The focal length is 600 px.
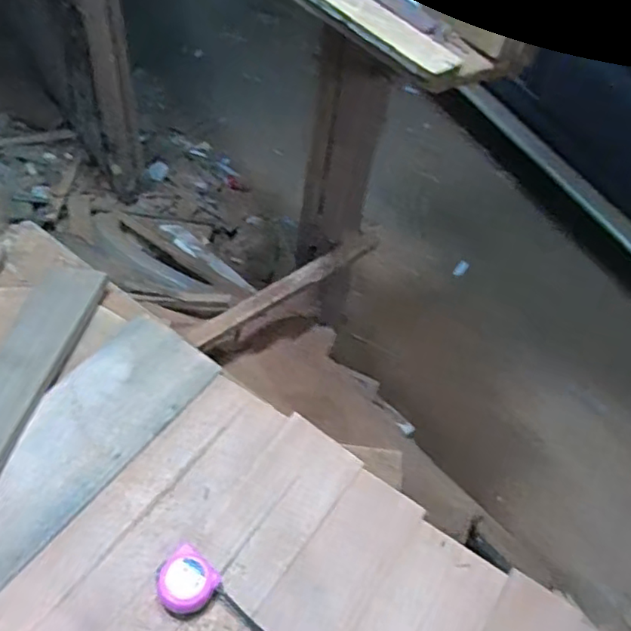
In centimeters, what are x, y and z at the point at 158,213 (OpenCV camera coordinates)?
(-50.7, -32.7, 192.6)

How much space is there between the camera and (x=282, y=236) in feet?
6.93

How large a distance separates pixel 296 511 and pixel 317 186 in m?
0.72

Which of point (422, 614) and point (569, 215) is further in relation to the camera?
point (569, 215)

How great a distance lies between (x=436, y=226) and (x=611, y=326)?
2.368 ft

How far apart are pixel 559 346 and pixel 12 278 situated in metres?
1.80

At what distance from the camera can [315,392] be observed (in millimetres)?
1363

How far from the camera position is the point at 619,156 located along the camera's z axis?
204.2 cm

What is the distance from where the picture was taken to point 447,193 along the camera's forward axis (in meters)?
2.31

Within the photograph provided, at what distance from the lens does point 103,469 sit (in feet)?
2.70

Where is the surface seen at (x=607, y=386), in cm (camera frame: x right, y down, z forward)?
(103.3, 25.3, 211.7)

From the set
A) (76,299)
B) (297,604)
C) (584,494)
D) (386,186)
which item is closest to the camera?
(297,604)

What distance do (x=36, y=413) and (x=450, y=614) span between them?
62.7 centimetres

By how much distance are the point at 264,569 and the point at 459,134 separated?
189.3cm

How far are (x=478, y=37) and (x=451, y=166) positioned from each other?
164.5cm

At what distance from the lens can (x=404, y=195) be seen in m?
2.35

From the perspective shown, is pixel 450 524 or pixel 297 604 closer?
pixel 297 604

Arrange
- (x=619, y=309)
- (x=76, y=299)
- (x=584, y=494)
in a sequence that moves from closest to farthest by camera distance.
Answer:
(x=76, y=299)
(x=584, y=494)
(x=619, y=309)

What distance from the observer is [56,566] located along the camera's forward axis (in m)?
0.74

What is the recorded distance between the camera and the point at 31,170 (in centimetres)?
198.1

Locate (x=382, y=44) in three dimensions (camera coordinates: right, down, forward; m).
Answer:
(0.074, -0.302, 0.664)

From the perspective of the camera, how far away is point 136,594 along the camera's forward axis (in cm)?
73.3

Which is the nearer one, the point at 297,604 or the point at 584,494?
the point at 297,604
